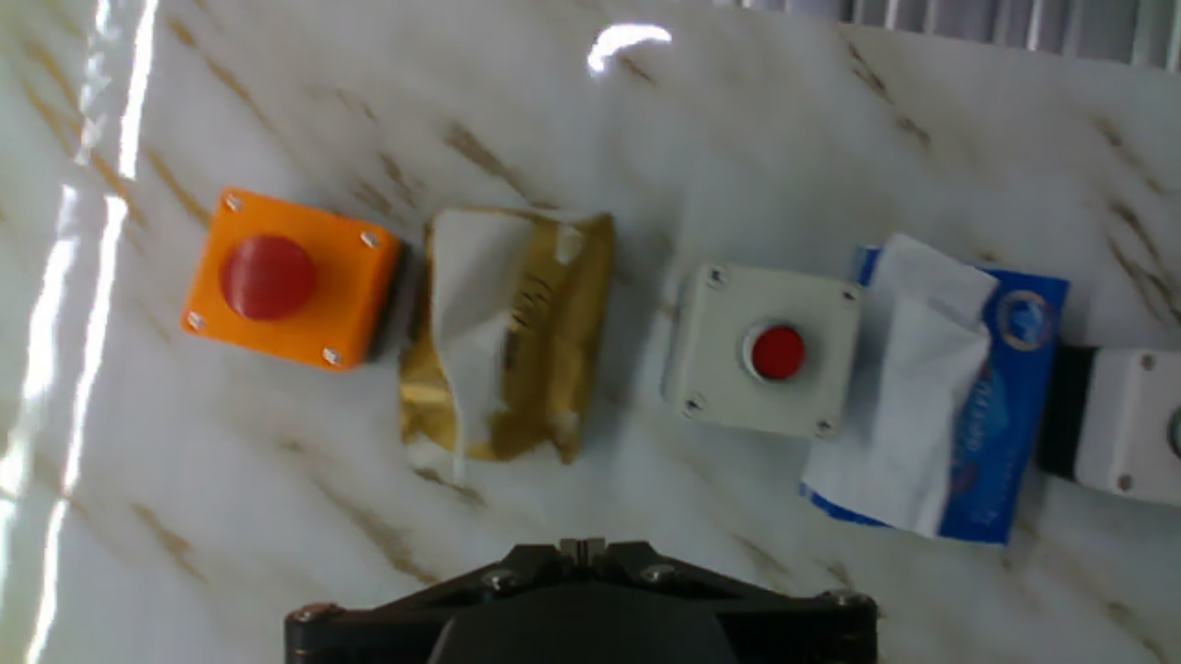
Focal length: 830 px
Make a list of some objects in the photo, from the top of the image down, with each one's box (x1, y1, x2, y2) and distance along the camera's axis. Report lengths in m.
orange push button box: [181, 188, 400, 371]; 0.363 m
gold tissue packet: [400, 208, 614, 463]; 0.380 m
blue tissue packet: [801, 247, 1070, 546]; 0.406 m

